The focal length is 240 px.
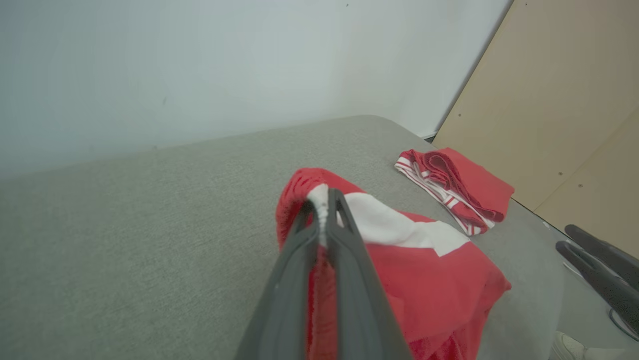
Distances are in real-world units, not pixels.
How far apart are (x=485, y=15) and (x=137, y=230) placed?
1275mm

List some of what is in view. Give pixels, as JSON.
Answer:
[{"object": "garment", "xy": [429, 280]}]

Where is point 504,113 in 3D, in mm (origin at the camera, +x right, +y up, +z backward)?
(783, 332, -1001)

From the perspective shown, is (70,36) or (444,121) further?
(444,121)

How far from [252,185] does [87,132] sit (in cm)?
31.0

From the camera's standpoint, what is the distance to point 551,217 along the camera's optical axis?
3.270 ft

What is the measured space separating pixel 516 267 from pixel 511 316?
8.2cm

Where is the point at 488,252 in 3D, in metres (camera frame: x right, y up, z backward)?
(0.220, -0.081, -0.312)

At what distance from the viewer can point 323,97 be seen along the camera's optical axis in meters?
0.642

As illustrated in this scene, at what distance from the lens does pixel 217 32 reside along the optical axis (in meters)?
0.401

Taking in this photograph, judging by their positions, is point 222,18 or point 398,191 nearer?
point 398,191

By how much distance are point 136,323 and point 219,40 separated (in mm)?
437

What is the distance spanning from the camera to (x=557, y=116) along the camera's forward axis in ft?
2.854

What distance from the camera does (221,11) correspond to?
387 mm

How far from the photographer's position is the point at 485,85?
1.014 m

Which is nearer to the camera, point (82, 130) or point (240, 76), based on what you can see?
point (82, 130)

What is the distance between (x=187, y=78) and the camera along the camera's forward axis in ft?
1.356

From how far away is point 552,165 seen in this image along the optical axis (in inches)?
36.90
